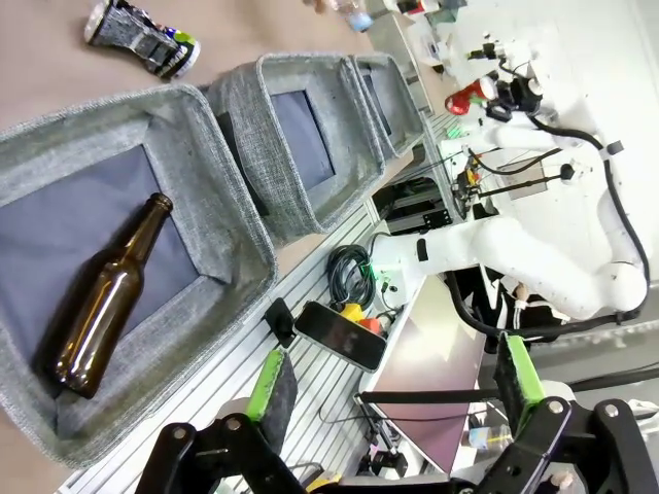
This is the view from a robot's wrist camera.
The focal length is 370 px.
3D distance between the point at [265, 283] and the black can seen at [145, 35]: 29cm.
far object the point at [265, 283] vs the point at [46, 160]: The point at [265, 283].
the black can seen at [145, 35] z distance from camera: 31cm.
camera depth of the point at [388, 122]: 90cm.
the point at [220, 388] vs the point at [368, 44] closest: The point at [220, 388].
